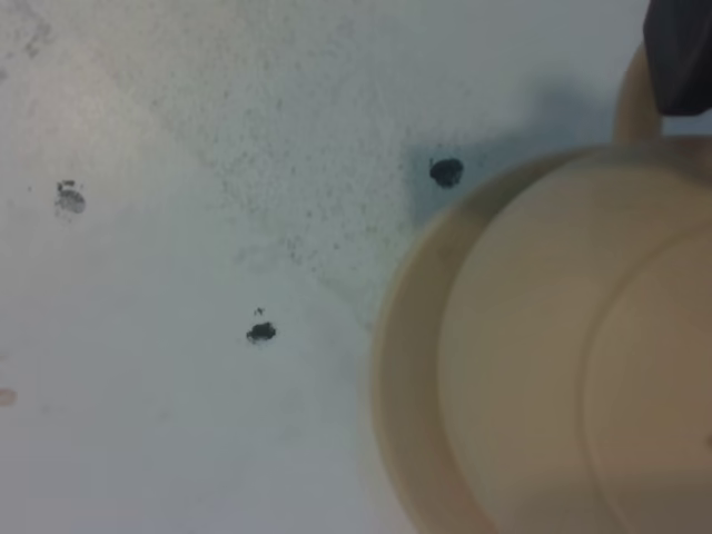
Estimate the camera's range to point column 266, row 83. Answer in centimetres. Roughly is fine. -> 17 cm
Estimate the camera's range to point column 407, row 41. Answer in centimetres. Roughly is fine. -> 17 cm
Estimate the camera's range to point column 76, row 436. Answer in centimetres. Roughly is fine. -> 17 cm
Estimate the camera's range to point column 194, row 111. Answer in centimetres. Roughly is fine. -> 17 cm
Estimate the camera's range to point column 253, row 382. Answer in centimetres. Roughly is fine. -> 17 cm
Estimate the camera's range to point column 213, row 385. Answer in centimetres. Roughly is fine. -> 17 cm
